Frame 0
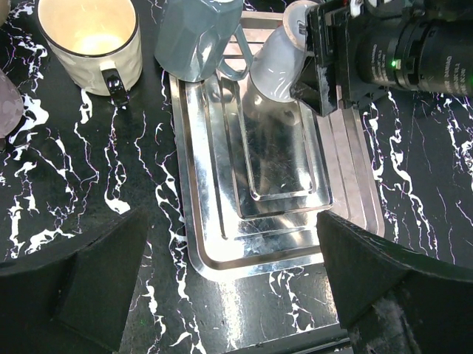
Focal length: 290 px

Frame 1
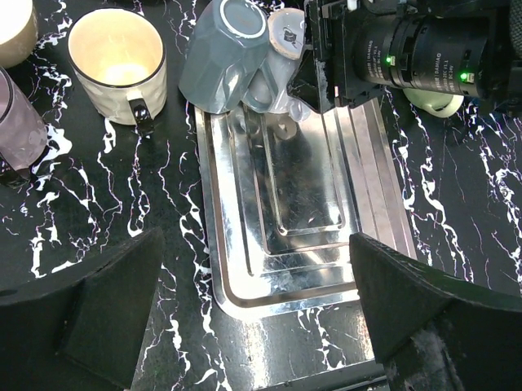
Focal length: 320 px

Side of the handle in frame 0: left.
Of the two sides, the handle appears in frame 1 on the left.
